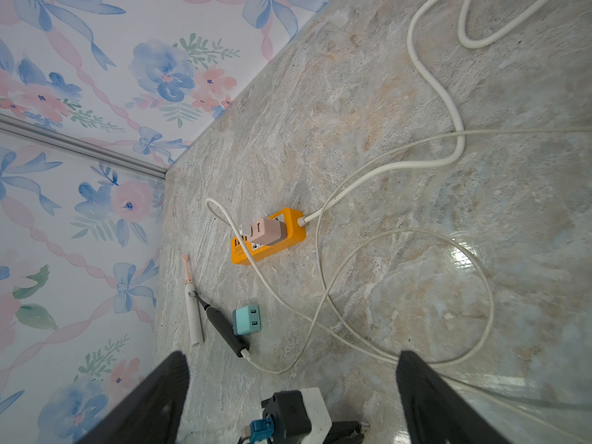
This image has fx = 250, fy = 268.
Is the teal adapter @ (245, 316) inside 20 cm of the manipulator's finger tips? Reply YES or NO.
NO

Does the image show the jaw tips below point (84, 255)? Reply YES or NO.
YES

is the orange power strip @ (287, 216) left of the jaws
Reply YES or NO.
YES

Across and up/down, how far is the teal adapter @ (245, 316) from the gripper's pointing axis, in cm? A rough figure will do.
9 left, 23 down

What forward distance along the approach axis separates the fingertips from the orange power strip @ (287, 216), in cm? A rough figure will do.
29

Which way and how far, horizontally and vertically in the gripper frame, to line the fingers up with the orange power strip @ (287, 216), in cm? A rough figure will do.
2 left, 8 down

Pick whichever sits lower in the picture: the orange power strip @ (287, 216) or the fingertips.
the fingertips

